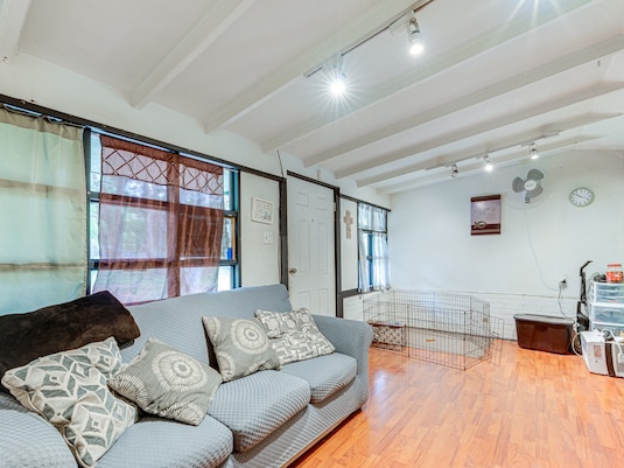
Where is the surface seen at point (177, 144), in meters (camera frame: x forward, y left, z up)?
(2.40, 1.04, 0.70)

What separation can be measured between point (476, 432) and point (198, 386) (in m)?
1.88

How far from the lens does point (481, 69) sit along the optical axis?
7.43 feet

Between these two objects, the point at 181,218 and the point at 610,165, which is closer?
the point at 181,218

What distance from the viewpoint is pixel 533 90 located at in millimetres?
2666

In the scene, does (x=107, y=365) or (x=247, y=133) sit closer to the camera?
(x=107, y=365)

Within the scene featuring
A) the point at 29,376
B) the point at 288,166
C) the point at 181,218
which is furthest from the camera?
the point at 288,166

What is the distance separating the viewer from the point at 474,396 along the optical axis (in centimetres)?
274

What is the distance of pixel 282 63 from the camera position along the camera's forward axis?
6.47ft

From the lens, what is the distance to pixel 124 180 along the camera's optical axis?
206cm

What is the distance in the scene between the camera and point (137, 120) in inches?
84.4

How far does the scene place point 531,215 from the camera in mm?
4687

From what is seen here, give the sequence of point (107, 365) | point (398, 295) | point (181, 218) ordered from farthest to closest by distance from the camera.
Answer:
point (398, 295), point (181, 218), point (107, 365)

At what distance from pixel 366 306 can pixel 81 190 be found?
4.09 meters

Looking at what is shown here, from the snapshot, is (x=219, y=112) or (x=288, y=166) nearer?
(x=219, y=112)

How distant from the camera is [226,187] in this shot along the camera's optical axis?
287 centimetres

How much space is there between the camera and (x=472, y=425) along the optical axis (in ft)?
7.48

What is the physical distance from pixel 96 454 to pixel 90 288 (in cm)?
108

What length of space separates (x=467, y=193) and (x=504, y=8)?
3741mm

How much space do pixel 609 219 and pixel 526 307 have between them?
4.95ft

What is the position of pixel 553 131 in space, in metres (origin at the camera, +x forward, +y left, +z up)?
(3.45, -2.56, 1.10)

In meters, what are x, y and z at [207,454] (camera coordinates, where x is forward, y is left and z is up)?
(1.28, 0.43, -0.89)

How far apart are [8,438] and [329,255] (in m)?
3.47
